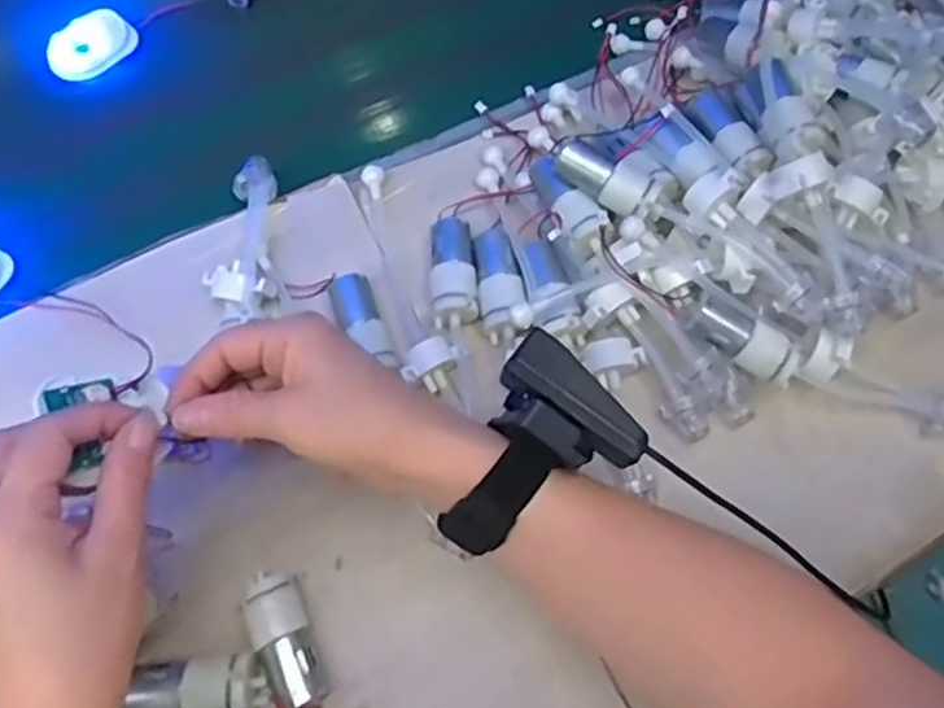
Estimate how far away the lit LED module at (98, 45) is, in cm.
54.4
